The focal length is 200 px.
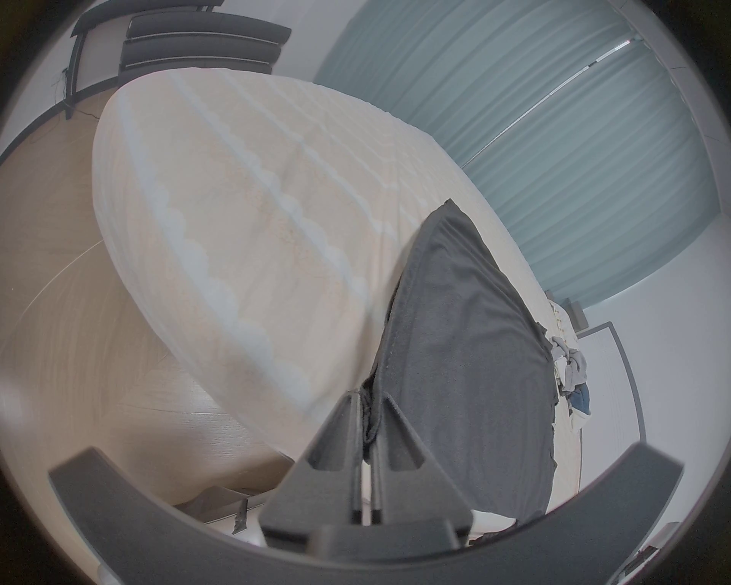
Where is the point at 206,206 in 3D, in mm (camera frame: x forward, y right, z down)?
(97, -98, -54)

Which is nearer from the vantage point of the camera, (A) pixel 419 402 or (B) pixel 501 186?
(A) pixel 419 402

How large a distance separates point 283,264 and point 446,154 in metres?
1.330

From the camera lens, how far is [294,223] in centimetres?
13.0

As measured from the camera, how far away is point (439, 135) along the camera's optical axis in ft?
3.983

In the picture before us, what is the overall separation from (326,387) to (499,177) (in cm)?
174.4

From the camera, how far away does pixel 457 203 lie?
447 mm

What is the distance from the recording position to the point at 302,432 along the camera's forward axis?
9.8 cm

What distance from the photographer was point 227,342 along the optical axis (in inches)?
3.49

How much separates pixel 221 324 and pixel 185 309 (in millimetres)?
25

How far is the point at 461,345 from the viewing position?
17.9 cm

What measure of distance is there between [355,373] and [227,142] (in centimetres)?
20.7

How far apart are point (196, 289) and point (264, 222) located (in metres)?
0.058

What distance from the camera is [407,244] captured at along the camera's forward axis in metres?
0.201

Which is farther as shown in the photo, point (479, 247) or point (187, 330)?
point (479, 247)

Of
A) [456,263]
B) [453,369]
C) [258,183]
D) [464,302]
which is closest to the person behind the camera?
[258,183]

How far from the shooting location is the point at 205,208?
9.6 centimetres

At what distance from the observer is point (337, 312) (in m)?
0.122

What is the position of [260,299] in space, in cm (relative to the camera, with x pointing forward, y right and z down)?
(9.9, -5.6, 0.4)

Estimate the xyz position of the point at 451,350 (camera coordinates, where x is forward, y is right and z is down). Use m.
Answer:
(0.167, 0.081, 0.053)

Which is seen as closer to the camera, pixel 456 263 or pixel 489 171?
pixel 456 263

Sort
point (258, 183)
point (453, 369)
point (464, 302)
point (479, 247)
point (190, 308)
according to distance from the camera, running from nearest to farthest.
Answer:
point (190, 308), point (258, 183), point (453, 369), point (464, 302), point (479, 247)

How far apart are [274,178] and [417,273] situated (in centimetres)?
14.7
